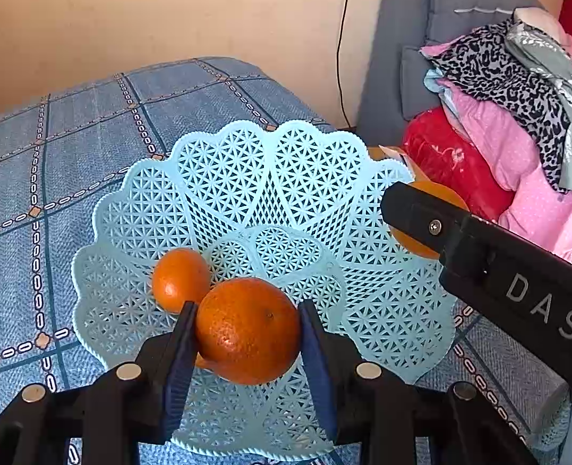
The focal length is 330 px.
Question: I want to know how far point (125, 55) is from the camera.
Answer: 88.0 cm.

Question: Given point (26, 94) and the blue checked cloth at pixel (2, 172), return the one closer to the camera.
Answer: The blue checked cloth at pixel (2, 172).

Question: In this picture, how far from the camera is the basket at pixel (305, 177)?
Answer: 24.7 cm.

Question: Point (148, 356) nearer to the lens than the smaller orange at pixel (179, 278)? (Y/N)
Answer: Y.

